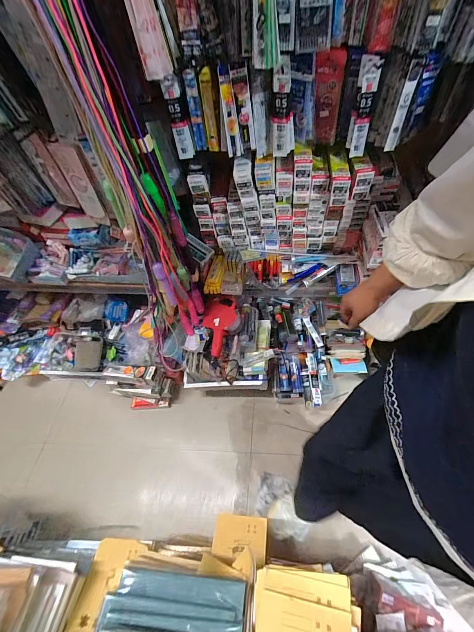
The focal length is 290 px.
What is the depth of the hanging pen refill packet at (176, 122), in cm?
69.0
